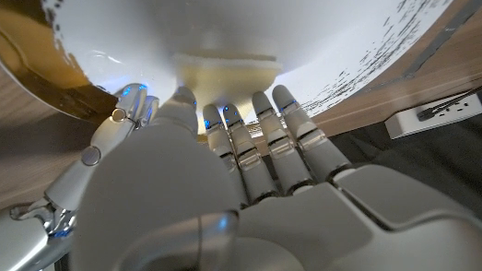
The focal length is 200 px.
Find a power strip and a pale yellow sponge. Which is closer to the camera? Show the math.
Power strip: at (433, 114), depth: about 40.5 cm
Pale yellow sponge: at (226, 67), depth: about 13.7 cm
Depths: 13.7 < 40.5
Closer to the camera: pale yellow sponge
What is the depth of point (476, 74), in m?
0.327
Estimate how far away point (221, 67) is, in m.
0.136
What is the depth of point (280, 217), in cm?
6.4
